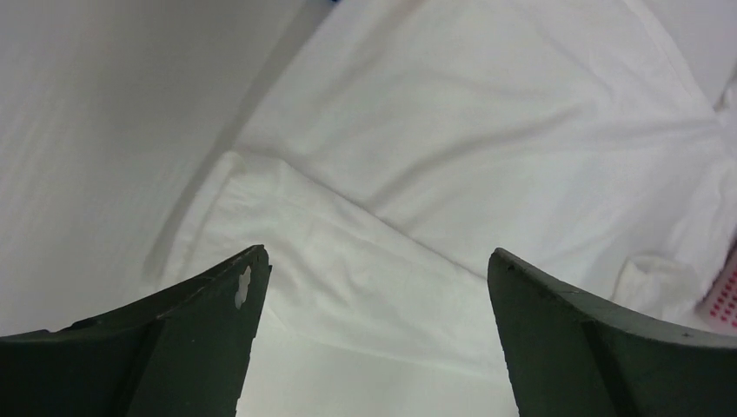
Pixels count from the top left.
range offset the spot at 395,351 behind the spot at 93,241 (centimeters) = 11.8
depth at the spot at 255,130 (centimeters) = 21.3
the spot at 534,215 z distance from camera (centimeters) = 33.3
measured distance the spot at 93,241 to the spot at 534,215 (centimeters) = 32.2
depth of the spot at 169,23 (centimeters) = 18.1
